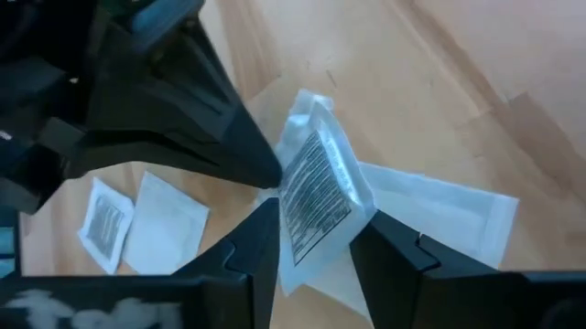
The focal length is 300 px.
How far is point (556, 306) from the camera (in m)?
0.037
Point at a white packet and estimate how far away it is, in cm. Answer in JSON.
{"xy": [326, 201], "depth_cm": 9.9}
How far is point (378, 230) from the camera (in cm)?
7.9
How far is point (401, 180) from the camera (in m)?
0.108
